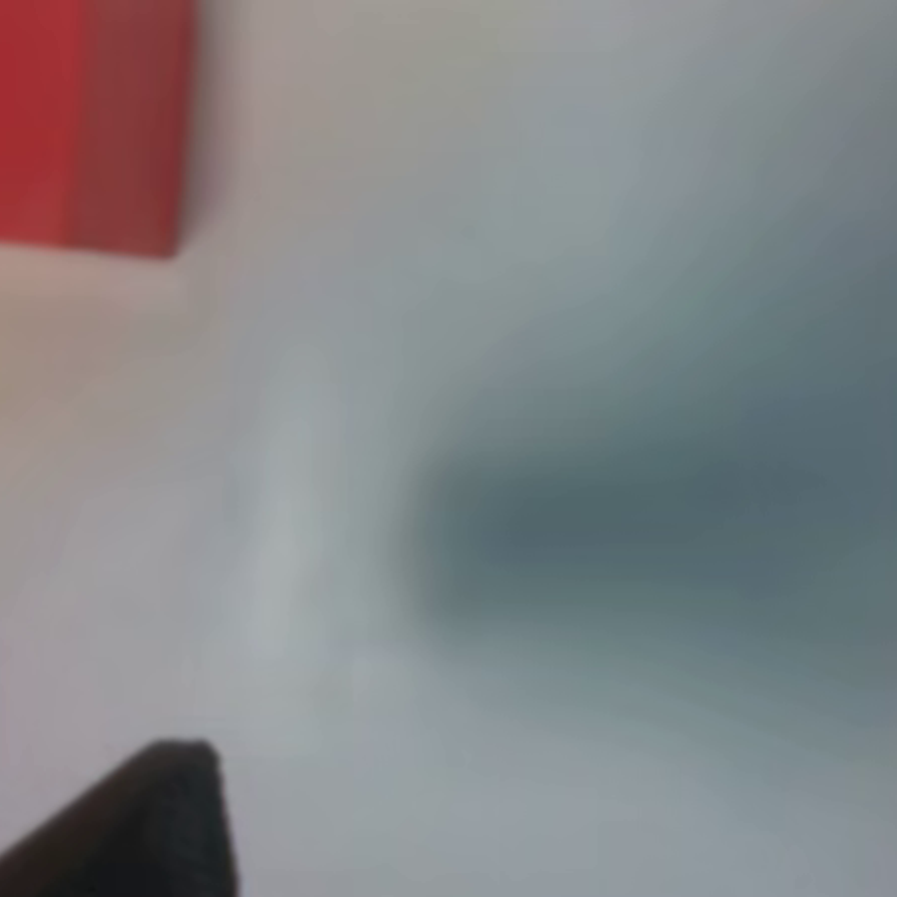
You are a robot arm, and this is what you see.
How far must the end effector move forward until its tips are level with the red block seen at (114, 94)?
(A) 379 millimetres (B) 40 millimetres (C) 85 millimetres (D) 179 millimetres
C
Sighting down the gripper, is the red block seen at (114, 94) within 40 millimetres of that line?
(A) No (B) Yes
A
